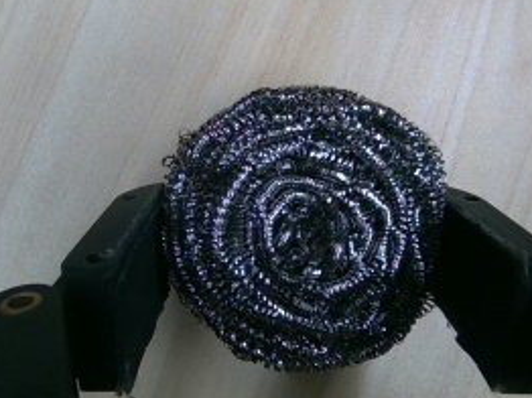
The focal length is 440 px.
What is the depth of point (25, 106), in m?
0.12
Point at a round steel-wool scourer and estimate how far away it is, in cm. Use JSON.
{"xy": [307, 189], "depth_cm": 8.1}
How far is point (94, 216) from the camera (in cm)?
11.6
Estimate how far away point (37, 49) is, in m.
0.12
